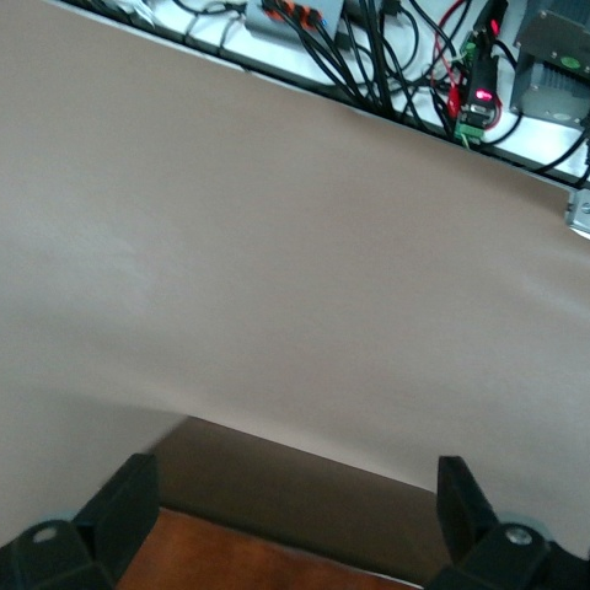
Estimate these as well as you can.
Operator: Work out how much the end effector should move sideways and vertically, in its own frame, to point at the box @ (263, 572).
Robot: 2.5cm to the left, 9.7cm down.
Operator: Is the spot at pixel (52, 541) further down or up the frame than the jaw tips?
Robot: Down.
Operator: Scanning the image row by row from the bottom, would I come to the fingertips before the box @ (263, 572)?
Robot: No.
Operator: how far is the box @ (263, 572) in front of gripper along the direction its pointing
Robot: Approx. 9.0cm.
